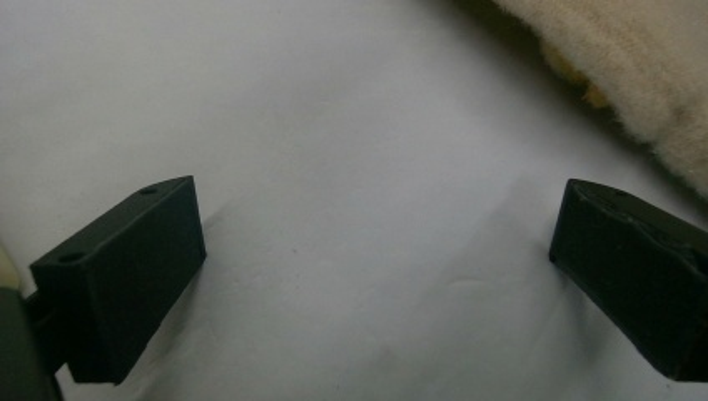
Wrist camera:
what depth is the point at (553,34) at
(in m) 0.108
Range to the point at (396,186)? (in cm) 10.6
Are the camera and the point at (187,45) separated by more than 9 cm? yes
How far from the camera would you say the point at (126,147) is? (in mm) 110
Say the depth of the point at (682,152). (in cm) 10.0
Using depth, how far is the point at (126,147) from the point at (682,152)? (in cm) 16.1
